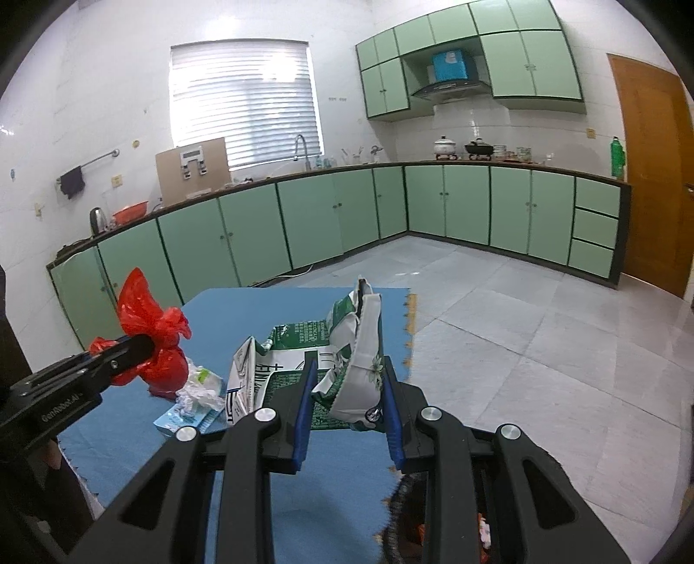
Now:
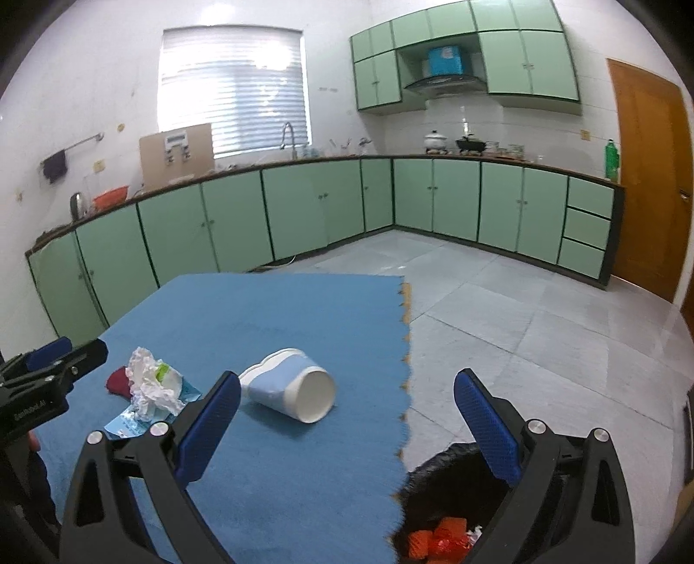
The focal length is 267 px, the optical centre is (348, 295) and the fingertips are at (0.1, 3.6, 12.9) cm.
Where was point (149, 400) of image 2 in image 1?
[194, 399]
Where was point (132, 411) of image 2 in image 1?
[178, 408]
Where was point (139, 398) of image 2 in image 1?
[185, 398]
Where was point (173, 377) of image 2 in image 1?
[214, 380]
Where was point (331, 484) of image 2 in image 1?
[345, 460]
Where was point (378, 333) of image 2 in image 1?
[384, 341]
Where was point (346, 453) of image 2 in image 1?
[356, 437]
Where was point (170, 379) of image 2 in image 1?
[211, 381]
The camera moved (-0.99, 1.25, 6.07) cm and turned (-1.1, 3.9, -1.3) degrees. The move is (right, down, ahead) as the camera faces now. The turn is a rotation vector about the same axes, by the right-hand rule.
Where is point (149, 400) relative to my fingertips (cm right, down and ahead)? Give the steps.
In image 1: (194, 399)
Lens distortion: too large to triangulate
Depth ~ 19.4 cm
Right of the camera ~ -19.5 cm
Down from the camera ~ 10.3 cm
Offset = (right, down, depth) - fingertips = (-19.5, 10.3, 19.4) - (0.1, 3.6, 12.9) = (-19.6, 6.7, 6.5) cm
Is that point where the fingertips would close? no
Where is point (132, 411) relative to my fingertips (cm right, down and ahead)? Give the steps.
In image 1: (178, 408)
Lens distortion: too large to triangulate
Depth ~ 18.8 cm
Right of the camera ~ -22.3 cm
Down from the camera ~ 11.9 cm
Offset = (right, down, depth) - fingertips = (-22.3, 11.9, 18.8) - (0.1, 3.6, 12.9) = (-22.4, 8.3, 5.9) cm
Is that point where the fingertips would close? no
